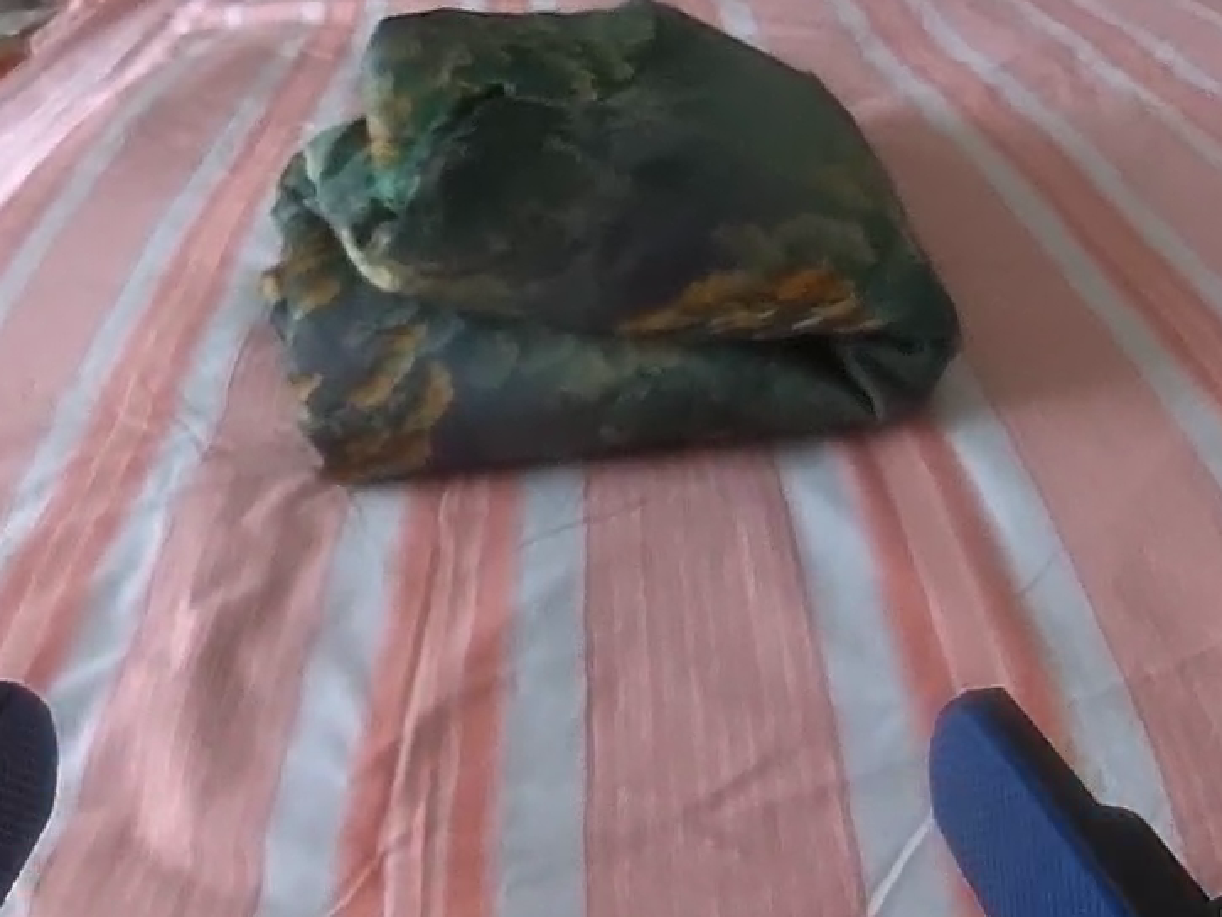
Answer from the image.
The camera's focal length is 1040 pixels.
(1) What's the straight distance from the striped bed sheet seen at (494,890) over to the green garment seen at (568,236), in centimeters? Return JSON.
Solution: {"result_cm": 23.1}
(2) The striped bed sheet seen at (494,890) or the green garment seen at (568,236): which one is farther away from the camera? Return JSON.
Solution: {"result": "green garment"}
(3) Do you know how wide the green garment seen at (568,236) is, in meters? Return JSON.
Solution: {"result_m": 0.290}
